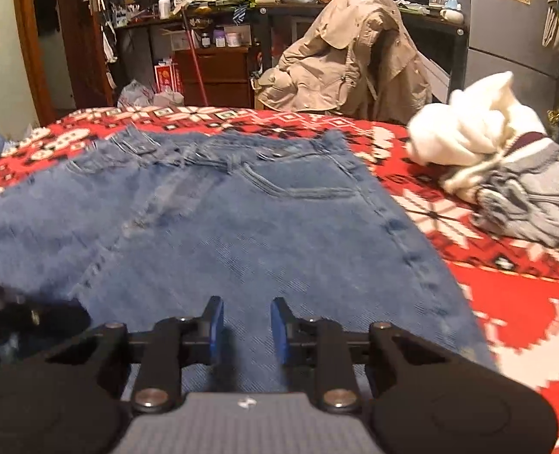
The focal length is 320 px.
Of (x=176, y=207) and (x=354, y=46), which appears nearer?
(x=176, y=207)

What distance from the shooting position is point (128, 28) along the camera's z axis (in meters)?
1.801

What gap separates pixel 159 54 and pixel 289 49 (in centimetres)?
155.9

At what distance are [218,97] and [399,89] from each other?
116.6cm

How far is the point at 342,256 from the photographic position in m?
0.214

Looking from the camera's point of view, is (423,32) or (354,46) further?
(423,32)

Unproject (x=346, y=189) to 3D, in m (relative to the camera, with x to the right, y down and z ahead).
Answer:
(0.060, -0.033, 0.282)

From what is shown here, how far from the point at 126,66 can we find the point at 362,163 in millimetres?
2529

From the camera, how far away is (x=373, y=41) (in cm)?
74.7

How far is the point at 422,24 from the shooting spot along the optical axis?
1.089 meters

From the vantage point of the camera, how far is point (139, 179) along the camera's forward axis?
30.1 cm

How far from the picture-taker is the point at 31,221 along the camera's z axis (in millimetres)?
244

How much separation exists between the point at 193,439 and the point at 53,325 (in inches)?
6.04

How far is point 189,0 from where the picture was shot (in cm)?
149.2

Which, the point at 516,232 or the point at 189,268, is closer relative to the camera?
the point at 189,268

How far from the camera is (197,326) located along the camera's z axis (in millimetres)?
92

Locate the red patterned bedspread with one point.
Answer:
[518,310]

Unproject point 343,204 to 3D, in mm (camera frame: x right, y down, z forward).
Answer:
(53, -18, 262)
